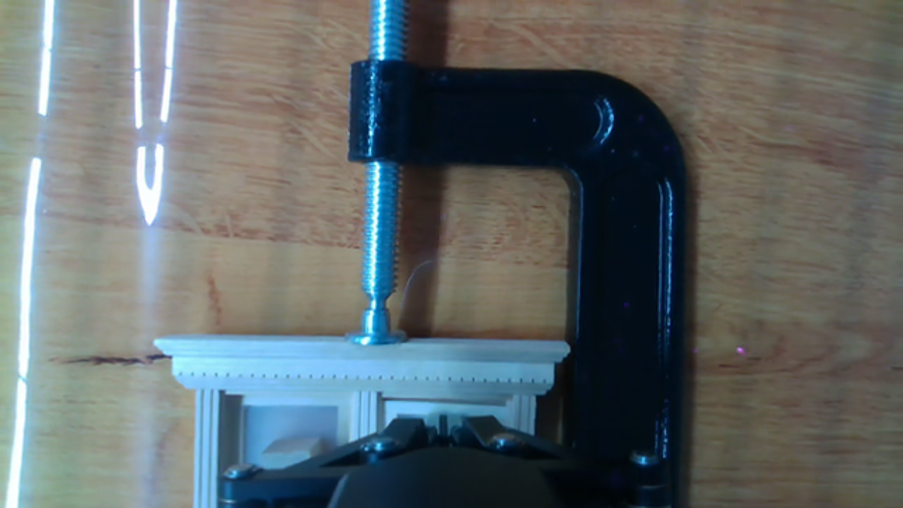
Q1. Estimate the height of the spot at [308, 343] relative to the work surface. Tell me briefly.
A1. Its height is 22 millimeters.

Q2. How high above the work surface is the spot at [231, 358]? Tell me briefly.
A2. It's 20 millimeters up.

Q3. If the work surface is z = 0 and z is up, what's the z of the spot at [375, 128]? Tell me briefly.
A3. Its height is 28 millimeters.

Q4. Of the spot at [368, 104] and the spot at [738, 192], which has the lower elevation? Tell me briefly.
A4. The spot at [738, 192] is lower.

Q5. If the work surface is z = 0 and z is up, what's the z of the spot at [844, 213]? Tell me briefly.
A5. Its height is 0 millimeters.

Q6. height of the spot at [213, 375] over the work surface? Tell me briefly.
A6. It's 18 millimeters up.

